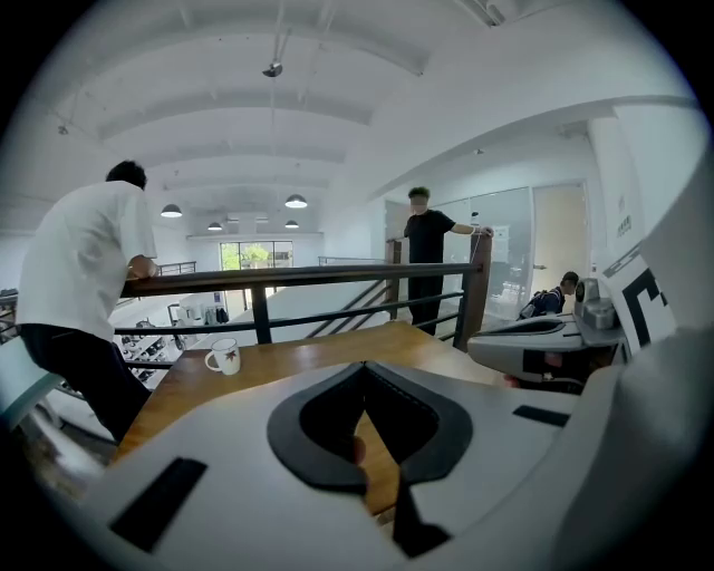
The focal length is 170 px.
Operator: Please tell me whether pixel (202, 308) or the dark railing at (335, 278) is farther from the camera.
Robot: Pixel (202, 308) is further.
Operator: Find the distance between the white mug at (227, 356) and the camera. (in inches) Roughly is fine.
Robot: Maybe 15 inches.
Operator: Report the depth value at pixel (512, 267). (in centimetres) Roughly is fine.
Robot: About 256 centimetres.
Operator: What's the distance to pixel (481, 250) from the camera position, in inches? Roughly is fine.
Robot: The camera is 51 inches from pixel (481, 250).
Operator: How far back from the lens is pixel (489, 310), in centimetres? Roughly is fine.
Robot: It's roughly 306 centimetres from the lens.
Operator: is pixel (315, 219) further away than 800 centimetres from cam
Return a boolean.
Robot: false
